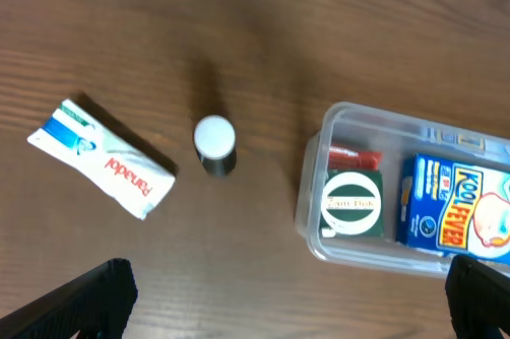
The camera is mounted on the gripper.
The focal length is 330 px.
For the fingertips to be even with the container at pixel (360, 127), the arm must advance 0.23 meters.
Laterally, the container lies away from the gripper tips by 0.07 meters right.
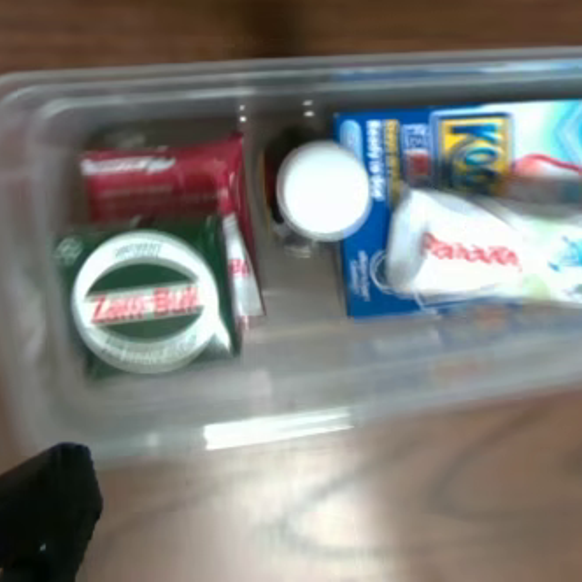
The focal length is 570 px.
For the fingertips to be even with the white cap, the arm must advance 0.12 meters.
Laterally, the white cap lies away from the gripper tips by 0.01 meters left.
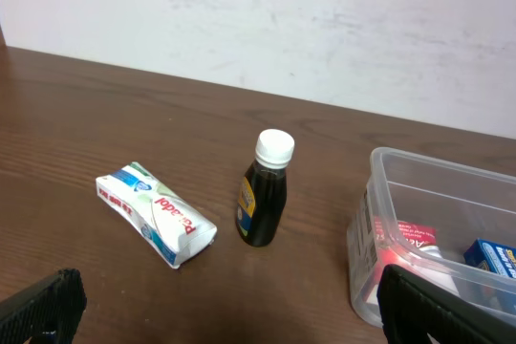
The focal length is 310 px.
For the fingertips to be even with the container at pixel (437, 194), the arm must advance 0.18 meters.
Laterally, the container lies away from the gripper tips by 0.20 meters right.
